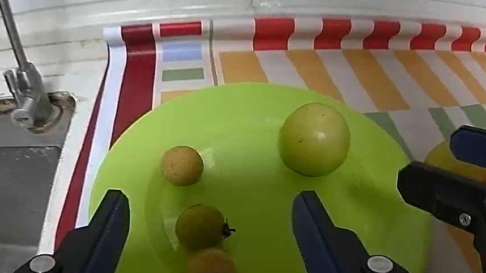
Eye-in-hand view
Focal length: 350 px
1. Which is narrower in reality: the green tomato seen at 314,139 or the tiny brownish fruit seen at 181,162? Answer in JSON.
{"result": "tiny brownish fruit"}
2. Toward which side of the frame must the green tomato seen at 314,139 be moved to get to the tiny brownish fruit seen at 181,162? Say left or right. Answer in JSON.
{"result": "left"}
